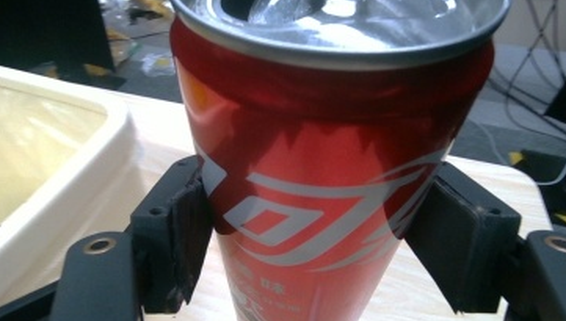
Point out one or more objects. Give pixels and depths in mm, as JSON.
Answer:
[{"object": "red aluminium drink can", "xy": [326, 158], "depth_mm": 55}]

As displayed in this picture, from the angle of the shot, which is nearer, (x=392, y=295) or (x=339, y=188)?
(x=339, y=188)

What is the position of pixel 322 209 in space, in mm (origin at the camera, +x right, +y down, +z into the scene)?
(7, 9, 64)

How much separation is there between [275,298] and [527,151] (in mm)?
1620

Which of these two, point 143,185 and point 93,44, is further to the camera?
point 93,44

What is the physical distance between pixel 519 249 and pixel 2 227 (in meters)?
0.160

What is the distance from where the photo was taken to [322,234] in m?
0.069

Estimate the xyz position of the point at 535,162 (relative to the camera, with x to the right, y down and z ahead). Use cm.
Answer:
(97.7, 0.6, 133.3)

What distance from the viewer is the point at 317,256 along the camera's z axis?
74mm

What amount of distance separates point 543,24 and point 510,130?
1.410 feet

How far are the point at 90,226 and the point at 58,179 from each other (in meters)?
0.031

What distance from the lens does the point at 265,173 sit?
6.0 centimetres

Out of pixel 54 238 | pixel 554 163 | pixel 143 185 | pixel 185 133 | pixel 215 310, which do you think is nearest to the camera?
pixel 54 238

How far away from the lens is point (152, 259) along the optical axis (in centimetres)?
7.1

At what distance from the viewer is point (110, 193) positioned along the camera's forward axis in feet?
0.561

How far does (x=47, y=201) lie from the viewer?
13.3 centimetres

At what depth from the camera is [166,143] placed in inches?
15.02

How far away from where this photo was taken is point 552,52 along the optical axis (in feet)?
4.395
